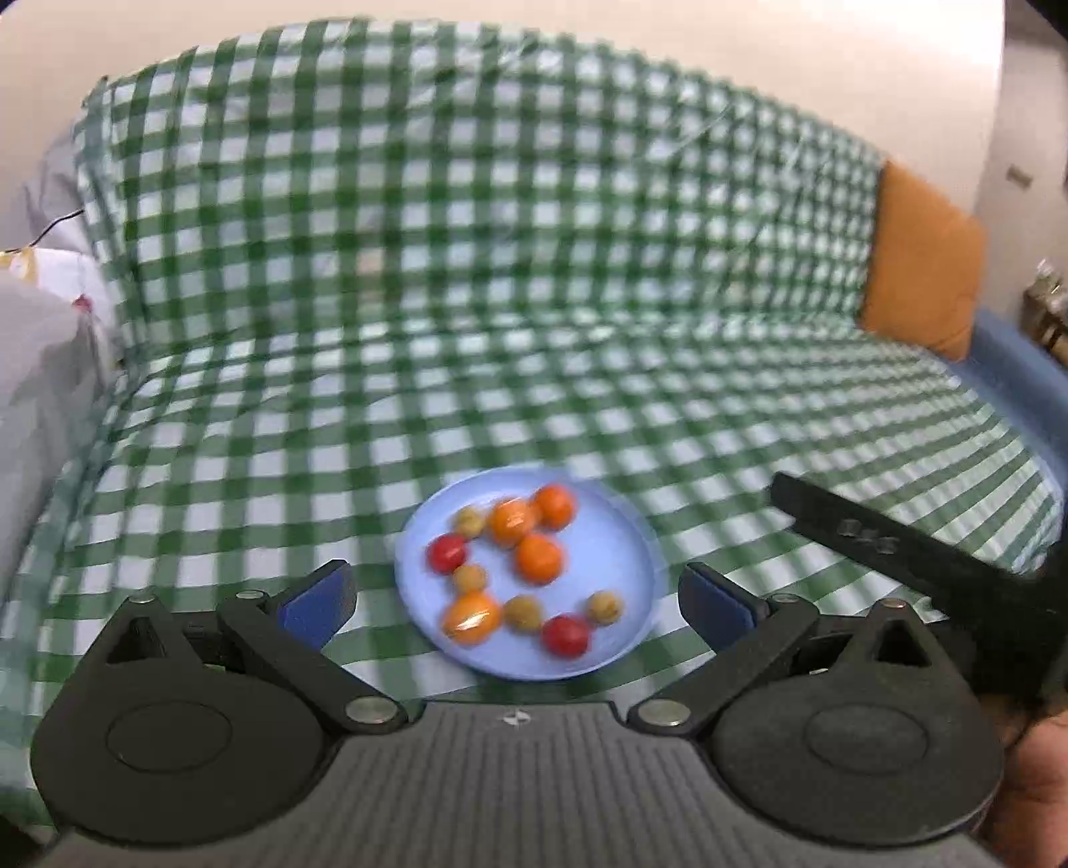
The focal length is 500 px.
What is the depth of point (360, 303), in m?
0.632
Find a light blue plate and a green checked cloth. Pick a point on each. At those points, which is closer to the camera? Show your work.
Light blue plate: pixel (613, 553), depth ~ 40.4 cm
Green checked cloth: pixel (394, 260), depth ~ 61.9 cm
Depths: 40.4 < 61.9
Closer to the camera: light blue plate
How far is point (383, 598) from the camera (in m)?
0.345
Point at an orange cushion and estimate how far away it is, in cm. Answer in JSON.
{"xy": [925, 272], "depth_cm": 84.3}
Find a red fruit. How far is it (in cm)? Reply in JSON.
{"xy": [565, 634], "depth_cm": 31.8}
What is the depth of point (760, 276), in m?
0.801
